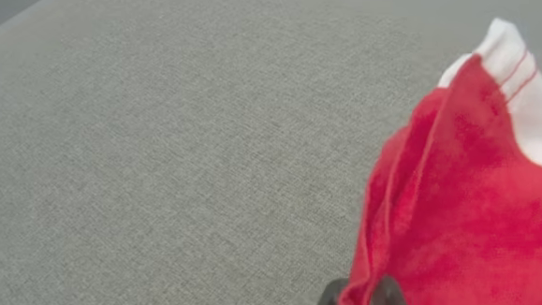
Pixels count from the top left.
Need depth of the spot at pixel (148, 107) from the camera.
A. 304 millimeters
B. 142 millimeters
A
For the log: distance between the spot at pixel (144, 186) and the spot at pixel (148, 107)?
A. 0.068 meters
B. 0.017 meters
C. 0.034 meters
A
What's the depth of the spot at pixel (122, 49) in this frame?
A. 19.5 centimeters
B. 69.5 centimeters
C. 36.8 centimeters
C
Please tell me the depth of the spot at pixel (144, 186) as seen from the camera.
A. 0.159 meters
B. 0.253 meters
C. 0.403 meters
B
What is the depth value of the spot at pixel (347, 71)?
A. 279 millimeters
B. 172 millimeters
A
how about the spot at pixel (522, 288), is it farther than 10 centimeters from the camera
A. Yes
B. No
A
